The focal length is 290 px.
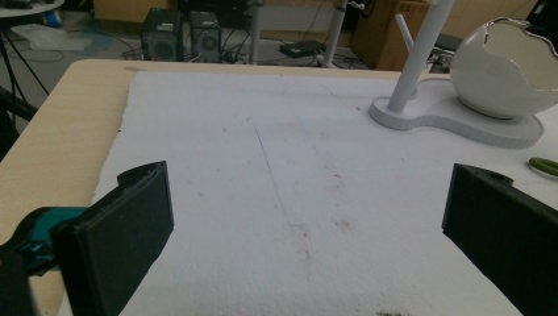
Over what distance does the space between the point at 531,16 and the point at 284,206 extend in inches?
150.70

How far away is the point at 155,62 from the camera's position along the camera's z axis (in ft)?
1.419

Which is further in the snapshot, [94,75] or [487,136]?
[94,75]

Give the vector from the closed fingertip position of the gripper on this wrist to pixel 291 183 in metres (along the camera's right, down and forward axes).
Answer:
(0.001, 0.015, 0.133)

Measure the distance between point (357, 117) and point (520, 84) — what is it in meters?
0.186

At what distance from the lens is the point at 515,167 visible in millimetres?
317

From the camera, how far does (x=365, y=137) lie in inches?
12.55

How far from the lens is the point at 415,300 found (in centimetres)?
18.0

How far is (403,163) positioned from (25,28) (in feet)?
8.589

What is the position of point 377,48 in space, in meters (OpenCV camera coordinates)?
(0.771, -0.869, 2.250)

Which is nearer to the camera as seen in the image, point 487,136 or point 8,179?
point 8,179

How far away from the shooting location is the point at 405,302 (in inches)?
7.05

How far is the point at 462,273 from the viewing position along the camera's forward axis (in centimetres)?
20.1

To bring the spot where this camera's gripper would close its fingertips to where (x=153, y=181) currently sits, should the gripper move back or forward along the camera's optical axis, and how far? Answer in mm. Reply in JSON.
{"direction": "back", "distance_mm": 37}

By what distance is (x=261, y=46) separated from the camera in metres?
2.332

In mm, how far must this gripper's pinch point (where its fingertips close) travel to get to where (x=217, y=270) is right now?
102

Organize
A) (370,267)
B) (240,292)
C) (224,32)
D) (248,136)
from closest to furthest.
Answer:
(240,292), (370,267), (248,136), (224,32)

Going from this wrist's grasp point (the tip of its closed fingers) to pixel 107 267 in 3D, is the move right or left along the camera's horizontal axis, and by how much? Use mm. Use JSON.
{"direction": "left", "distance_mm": 44}

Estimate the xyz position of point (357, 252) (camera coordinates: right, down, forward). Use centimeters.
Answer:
(5.5, 6.7, 20.2)

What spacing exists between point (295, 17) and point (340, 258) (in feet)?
6.259

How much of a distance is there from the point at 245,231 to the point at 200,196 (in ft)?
0.152

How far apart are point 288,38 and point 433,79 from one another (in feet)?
7.145

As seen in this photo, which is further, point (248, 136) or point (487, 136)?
point (487, 136)

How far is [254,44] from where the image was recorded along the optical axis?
178.0 centimetres

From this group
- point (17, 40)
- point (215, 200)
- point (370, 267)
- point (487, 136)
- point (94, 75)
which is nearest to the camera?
point (370, 267)

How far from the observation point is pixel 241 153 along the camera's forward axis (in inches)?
10.52

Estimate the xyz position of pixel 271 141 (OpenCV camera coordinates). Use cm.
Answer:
(-0.8, -1.7, 28.8)
